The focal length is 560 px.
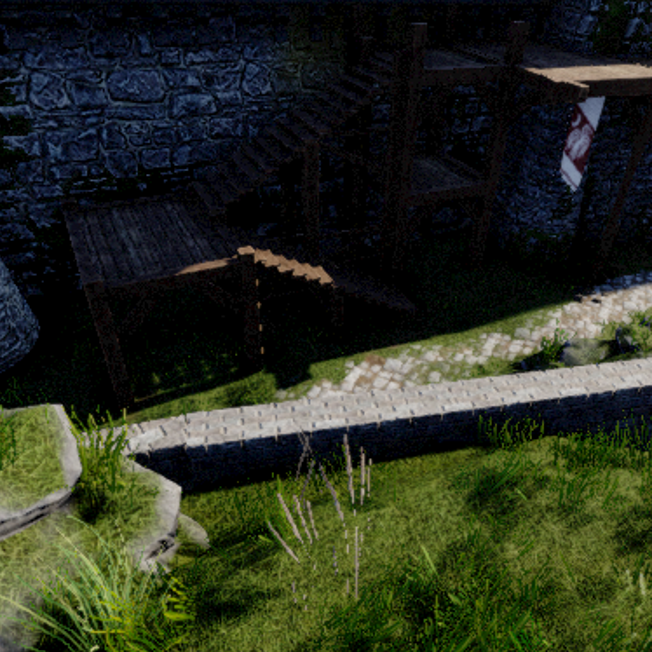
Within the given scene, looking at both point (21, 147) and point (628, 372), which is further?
point (21, 147)

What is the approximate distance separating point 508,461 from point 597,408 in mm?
1808

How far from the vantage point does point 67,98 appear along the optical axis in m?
13.9

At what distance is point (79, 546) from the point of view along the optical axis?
4.56 m

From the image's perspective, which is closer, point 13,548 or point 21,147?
point 13,548

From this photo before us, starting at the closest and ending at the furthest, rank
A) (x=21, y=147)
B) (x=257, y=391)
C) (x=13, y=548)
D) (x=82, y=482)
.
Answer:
1. (x=13, y=548)
2. (x=82, y=482)
3. (x=257, y=391)
4. (x=21, y=147)

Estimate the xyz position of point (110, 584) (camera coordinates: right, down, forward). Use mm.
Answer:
(-1564, 1916, 4171)

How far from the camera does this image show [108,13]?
42.9 ft

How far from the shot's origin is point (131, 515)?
4877mm

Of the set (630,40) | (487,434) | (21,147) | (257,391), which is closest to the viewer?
(487,434)

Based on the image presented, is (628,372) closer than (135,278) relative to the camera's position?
Yes

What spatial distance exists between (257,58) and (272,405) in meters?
11.9

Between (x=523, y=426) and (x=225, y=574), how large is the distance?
12.6 feet

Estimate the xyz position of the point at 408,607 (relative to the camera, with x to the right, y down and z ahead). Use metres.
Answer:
(0.69, 2.32, 4.43)

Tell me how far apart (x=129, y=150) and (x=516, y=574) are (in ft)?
46.1

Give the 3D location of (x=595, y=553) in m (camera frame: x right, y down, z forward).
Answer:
(2.46, 2.07, 4.79)

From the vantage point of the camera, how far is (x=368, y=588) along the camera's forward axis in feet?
14.2

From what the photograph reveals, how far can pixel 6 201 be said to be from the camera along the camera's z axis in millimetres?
14548

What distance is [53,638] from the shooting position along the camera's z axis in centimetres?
412

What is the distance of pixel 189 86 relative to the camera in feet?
48.7

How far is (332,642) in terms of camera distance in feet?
13.6

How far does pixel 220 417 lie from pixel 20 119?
11171mm

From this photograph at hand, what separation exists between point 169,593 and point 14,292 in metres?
11.7
